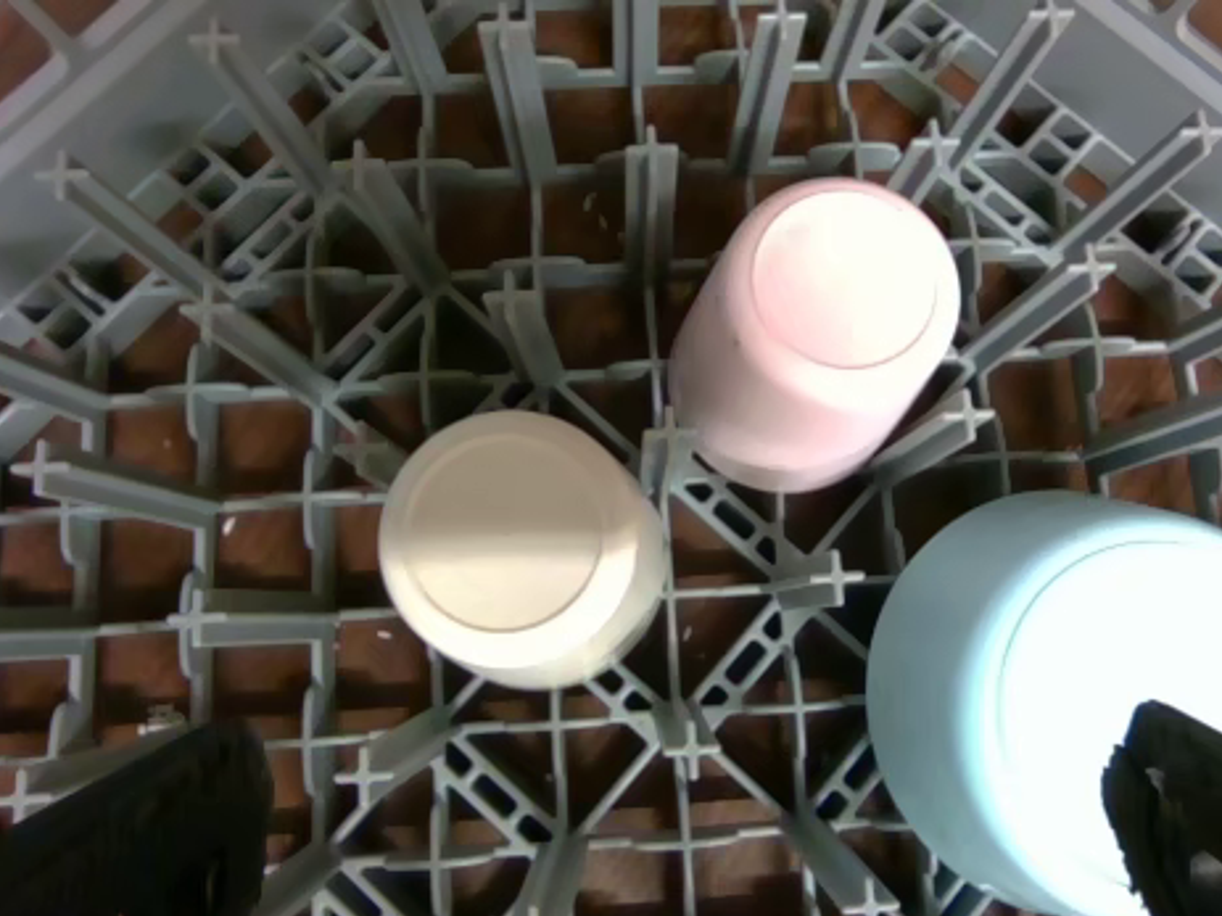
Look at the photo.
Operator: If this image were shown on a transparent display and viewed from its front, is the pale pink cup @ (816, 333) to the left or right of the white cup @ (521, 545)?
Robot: right
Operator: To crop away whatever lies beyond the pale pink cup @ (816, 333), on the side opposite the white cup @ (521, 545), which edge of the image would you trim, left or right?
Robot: right
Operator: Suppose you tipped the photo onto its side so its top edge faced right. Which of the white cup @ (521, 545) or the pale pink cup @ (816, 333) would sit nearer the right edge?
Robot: the pale pink cup
